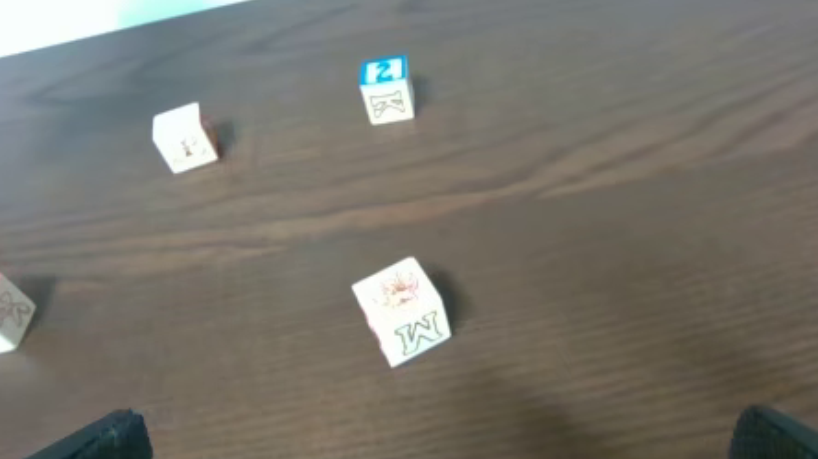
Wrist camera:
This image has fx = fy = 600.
How far does the blue-lettered block @ (387, 91) lie from the point of view of this shot, in centimetres?
Answer: 37.2
Measure the width of the white block @ (398, 301) from the image. In centimetres, please.
Answer: 3.2
Judging by the image, how wide do you think the blue-lettered block @ (387, 91) is, in centimetres?
Answer: 3.1
